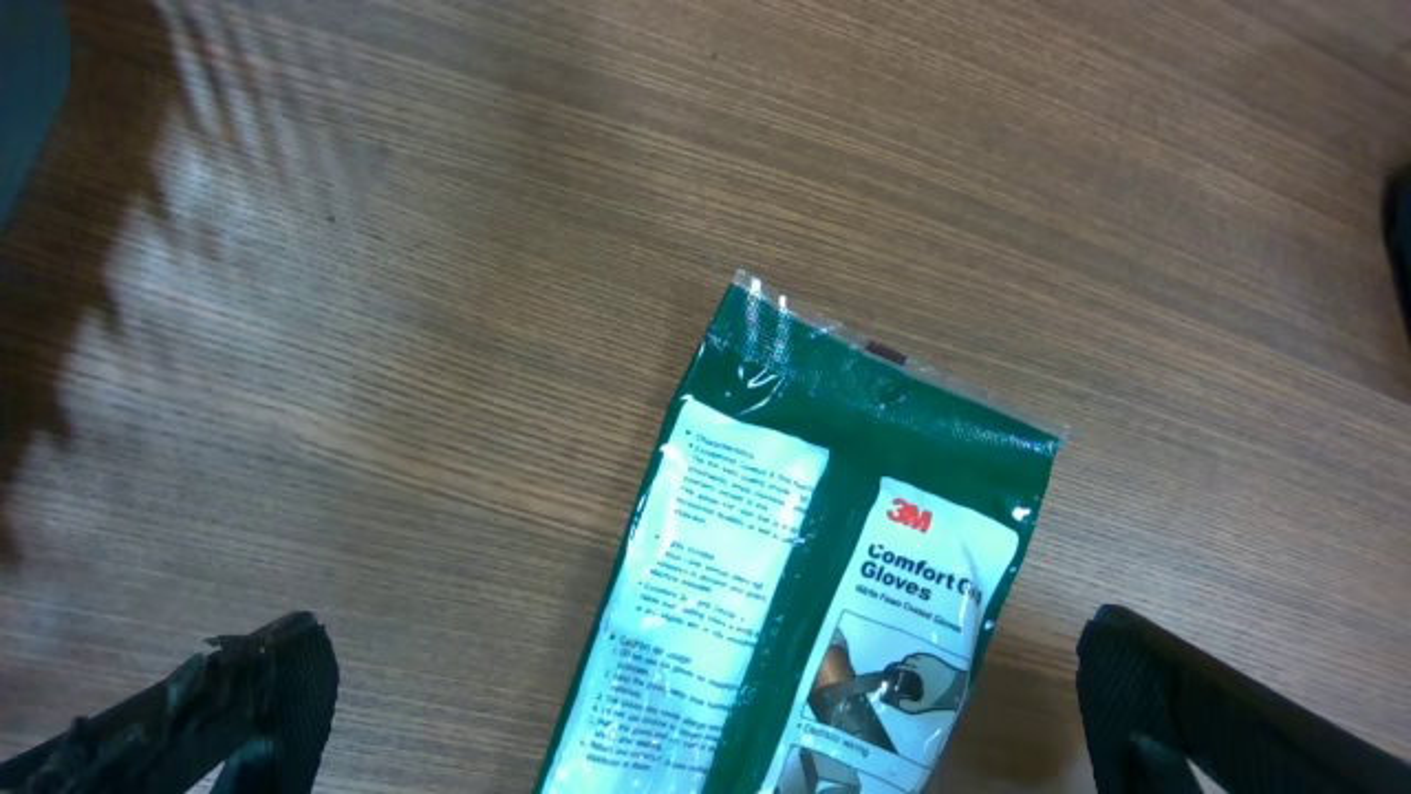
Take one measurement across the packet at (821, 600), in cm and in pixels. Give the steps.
Real size ≈ 13.0 cm
Opposite edges: (630, 527), (979, 662)
Size in pixels = √((979 − 630)² + (662 − 527)²) = 374 px
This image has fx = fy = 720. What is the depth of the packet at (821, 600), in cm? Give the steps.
Depth = focal length × real size ÷ size in pixels = 720 × 13.0 ÷ 374 = 25.0 cm
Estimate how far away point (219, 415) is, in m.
0.215
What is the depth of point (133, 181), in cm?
21.4
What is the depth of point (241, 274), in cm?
21.9
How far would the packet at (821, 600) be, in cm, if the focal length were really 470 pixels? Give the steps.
Depth = focal length × real size ÷ size in pixels = 470 × 13.0 ÷ 374 = 16.3 cm
